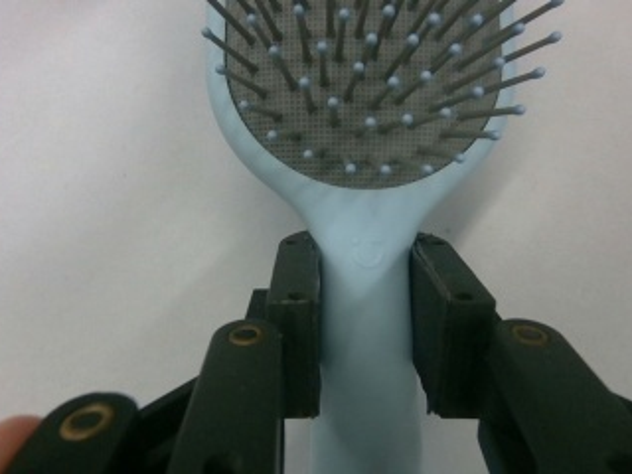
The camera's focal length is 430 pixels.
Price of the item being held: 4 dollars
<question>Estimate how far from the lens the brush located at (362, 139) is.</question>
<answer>about 8.8 cm</answer>
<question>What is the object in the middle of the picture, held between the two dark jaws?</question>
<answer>A hairbrush</answer>
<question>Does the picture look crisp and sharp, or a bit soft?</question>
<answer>A bit soft</answer>
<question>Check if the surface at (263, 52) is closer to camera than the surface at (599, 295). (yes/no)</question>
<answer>yes</answer>
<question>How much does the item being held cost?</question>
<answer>It costs 4 dollars.</answer>
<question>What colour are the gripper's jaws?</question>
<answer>Black</answer>
